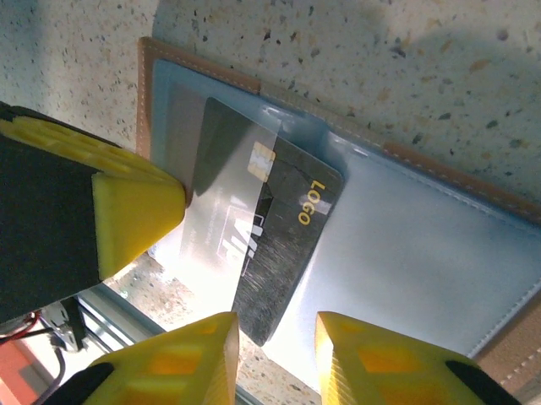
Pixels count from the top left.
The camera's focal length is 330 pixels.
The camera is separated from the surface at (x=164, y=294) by 20 centimetres.
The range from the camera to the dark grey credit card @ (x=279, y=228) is 11 centimetres.
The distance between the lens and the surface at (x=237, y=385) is 19 centimetres.
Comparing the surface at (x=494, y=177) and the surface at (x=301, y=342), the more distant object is the surface at (x=301, y=342).
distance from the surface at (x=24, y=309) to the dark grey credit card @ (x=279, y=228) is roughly 8 centimetres
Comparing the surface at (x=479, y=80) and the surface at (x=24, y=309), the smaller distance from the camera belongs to the surface at (x=479, y=80).
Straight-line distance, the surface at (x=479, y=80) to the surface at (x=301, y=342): 10 centimetres.
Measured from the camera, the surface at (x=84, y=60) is 16 centimetres away.
